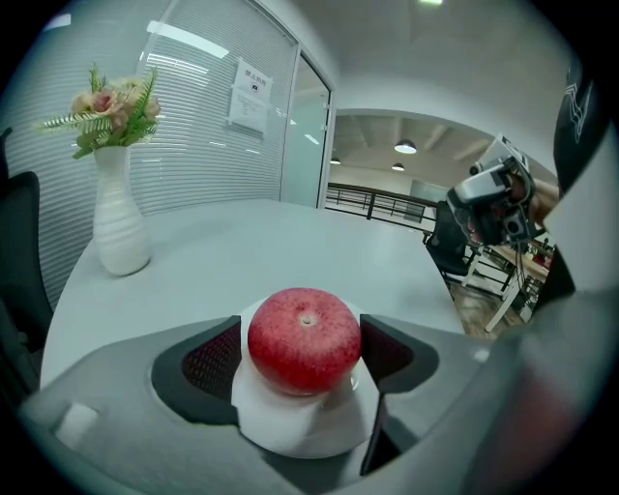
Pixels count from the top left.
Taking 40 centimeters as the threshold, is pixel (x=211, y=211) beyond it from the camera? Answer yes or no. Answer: yes
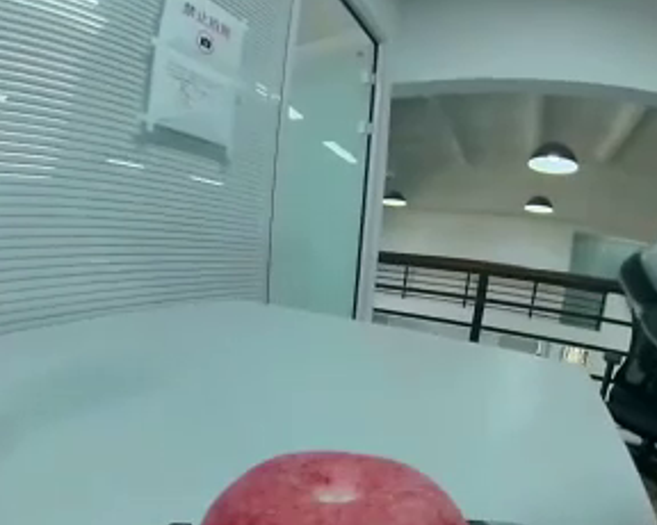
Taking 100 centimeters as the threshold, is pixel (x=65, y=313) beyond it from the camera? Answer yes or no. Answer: no
